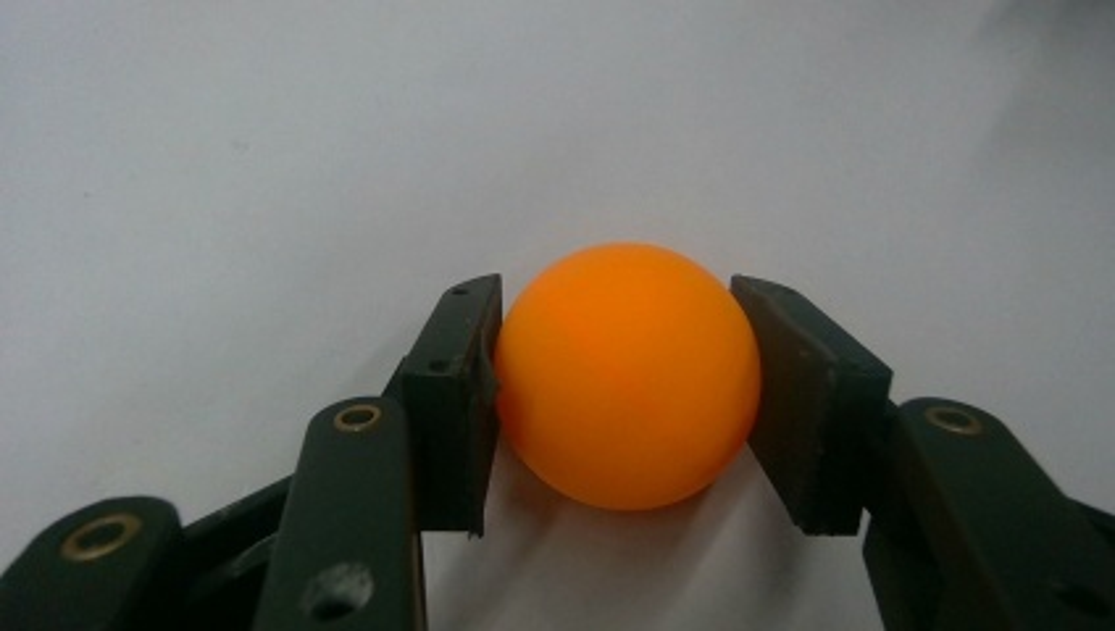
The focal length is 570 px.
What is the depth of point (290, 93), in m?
0.151
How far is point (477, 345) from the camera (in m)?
0.083
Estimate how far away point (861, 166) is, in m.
0.140
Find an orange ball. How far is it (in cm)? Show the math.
Position in the image: (624, 348)
Opposite edges: (500, 377), (758, 377)
Apparent size = 758 − 500 = 258 px
True size ≈ 3.7 cm
Depth = focal length × true size / apparent size = 570 × 3.7 / 258 = 8.2 cm
